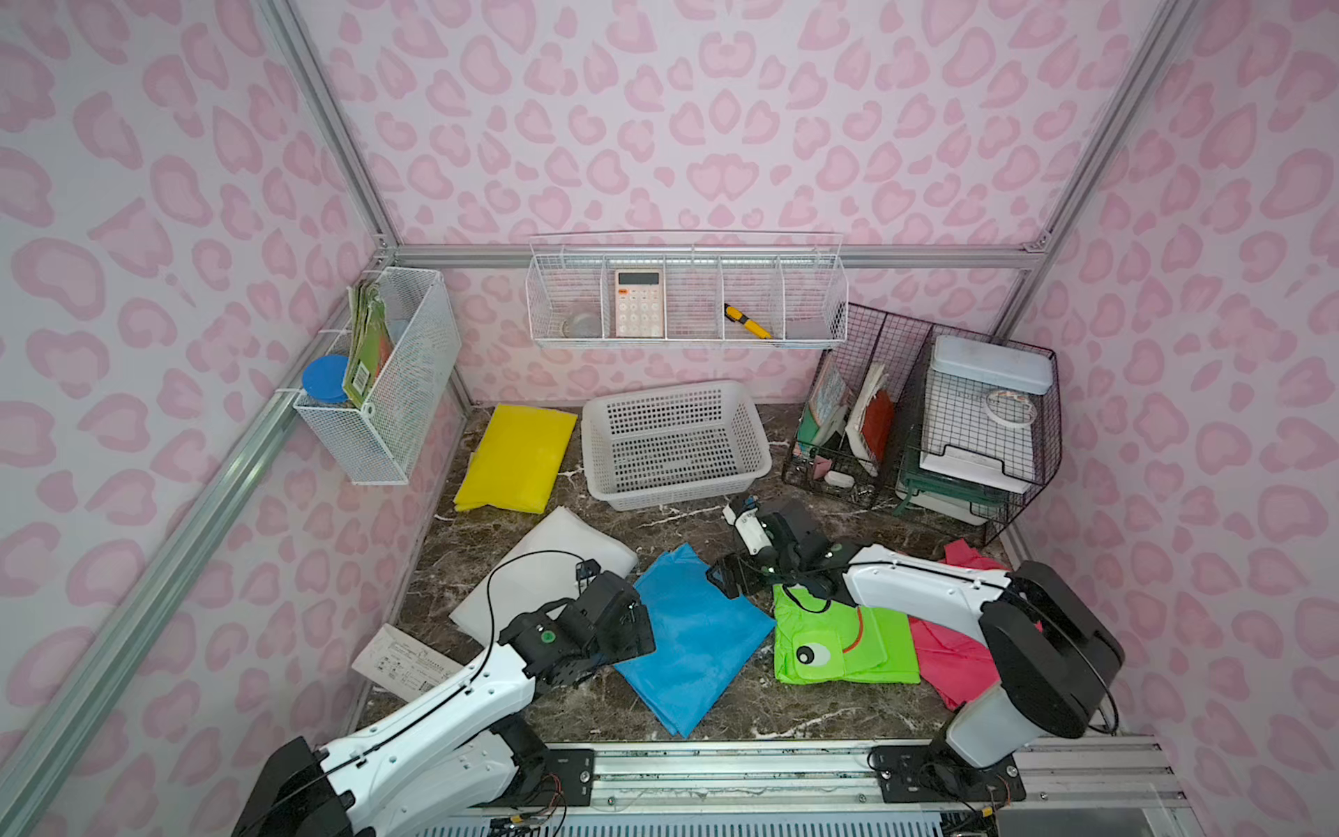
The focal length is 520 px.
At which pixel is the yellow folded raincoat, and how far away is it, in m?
(517, 464), 1.118 m
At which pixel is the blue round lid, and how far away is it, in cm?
(326, 371), 66.7 cm
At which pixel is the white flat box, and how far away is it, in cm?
(980, 437), 89.0 cm
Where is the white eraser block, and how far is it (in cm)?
(833, 478), 104.3 cm
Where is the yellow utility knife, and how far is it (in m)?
(732, 313), 0.997 m
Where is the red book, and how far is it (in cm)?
(870, 429), 108.2 cm
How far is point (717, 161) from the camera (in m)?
0.872
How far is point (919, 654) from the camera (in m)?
0.842
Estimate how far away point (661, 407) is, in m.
1.135
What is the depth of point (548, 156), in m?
0.863
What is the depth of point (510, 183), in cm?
88.6
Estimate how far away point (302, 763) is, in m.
0.423
